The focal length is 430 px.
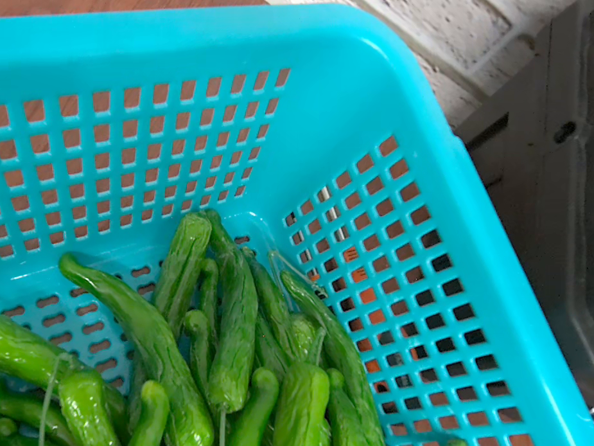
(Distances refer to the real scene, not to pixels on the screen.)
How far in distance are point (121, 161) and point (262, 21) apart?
0.075 metres

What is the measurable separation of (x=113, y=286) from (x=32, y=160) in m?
0.070

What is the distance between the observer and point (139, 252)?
0.221m

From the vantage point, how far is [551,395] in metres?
0.165

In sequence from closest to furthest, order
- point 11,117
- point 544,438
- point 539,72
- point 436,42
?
point 11,117, point 544,438, point 539,72, point 436,42

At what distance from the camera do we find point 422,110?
192 millimetres

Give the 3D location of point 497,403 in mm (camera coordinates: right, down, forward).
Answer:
(80, 69, 177)

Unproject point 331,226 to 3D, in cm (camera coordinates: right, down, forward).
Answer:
(1.7, 0.3, 22.9)

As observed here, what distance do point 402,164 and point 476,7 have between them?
18.1cm

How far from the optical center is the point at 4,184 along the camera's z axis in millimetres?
148

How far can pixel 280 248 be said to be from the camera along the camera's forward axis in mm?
253

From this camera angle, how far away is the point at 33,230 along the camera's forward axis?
0.175 meters

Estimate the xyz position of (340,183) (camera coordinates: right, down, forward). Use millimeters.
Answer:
(21, -17, 229)

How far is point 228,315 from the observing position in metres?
0.204

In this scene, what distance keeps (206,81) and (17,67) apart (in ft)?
0.212

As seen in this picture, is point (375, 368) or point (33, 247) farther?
point (375, 368)

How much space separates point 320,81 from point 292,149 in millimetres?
37

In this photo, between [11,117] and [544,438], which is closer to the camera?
[11,117]

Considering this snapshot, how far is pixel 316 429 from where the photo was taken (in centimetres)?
17.7

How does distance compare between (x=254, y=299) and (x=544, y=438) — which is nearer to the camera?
(x=544, y=438)

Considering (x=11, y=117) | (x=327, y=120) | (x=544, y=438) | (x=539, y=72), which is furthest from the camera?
(x=539, y=72)

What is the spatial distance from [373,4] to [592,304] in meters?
0.250

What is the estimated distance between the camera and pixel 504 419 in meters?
0.179
